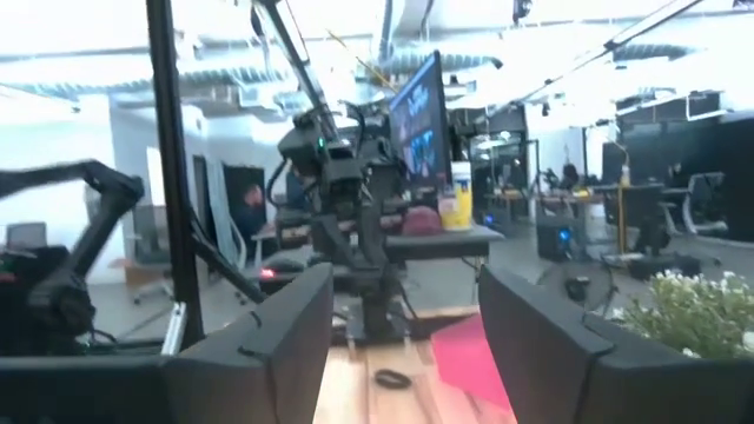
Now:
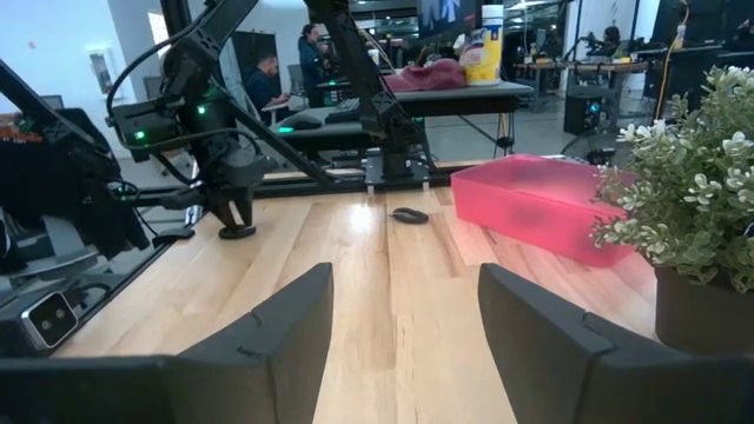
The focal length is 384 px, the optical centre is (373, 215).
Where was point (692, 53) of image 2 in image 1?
[639, 190]
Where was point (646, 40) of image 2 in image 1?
[598, 177]
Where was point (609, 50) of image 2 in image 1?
[568, 184]
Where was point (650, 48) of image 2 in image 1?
[603, 184]
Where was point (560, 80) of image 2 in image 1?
[528, 209]
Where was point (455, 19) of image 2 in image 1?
[428, 174]
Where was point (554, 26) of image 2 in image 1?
[517, 161]
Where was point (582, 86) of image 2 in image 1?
[550, 216]
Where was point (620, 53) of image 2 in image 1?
[578, 187]
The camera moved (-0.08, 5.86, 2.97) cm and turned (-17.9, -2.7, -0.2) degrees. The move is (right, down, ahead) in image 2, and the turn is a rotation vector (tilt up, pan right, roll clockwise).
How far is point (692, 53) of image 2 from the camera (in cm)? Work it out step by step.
In image 1: (639, 190)
Lens distortion: small
With the camera's turn undone = (639, 190) rotated by (17.9, 2.7, 0.2) degrees = (689, 60)
Parallax in y = 60 − 53 = 7 px, too small to triangulate
Estimated depth ≈ 346.7 cm
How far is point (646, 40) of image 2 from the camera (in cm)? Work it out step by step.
In image 1: (598, 177)
Lens distortion: small
With the camera's turn undone = (598, 177) rotated by (17.9, 2.7, 0.2) degrees = (645, 45)
Parallax in y = 45 − 40 = 5 px, too small to triangulate
Estimated depth ≈ 399.6 cm
